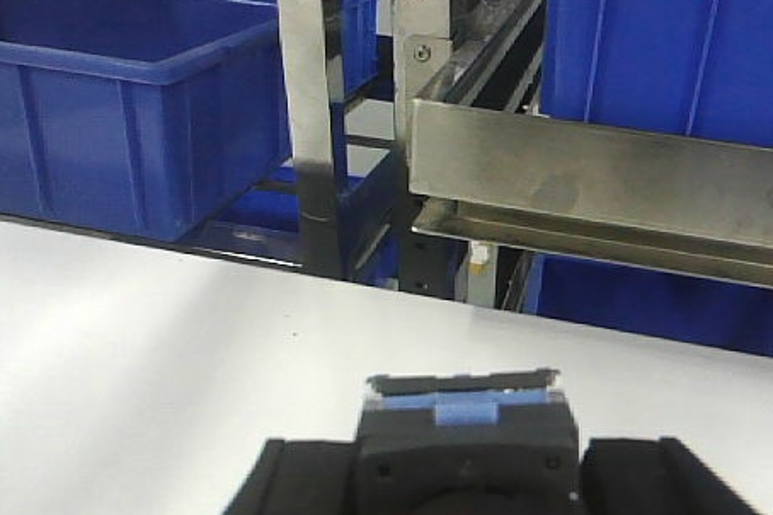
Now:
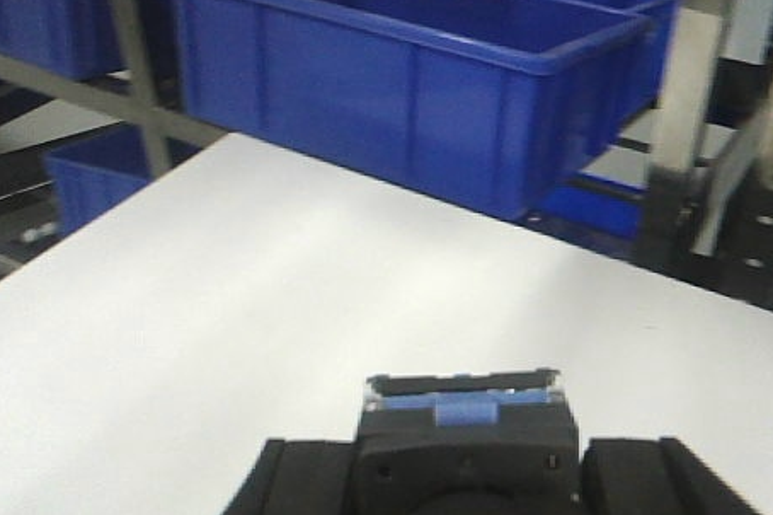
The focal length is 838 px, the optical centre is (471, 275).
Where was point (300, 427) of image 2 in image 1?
out of view
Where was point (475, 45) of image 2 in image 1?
[81, 59]
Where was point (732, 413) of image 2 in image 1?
hidden
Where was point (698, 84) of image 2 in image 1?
[315, 77]
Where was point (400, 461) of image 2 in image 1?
on the gripper
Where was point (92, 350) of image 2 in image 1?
out of view
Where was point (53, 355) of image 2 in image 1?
out of view
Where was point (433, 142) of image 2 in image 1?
[68, 169]
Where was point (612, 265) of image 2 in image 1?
[262, 274]
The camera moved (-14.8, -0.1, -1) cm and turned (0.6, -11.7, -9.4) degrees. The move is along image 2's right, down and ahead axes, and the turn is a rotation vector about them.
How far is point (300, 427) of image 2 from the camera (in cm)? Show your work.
Match in image 1: out of view, so can't triangulate
Depth ≈ 56.5 cm
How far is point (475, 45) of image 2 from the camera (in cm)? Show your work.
Match in image 1: (81, 59)
Lens distortion: small
With the camera's turn undone = (81, 59) rotated by (-0.6, 11.7, 9.4) degrees = (310, 39)
Shift in x = 310 - 475 = -165 px
Pixels from centre = 310 - 471 = -161 px
Depth = (focal length × move right - pixels from centre × move ahead) / shift = (838 × (-14.8) - (-161) × (-1)) / (-165) = (-12402.4 - 161) / (-165) = -12563.4 / (-165) = 76.1 cm
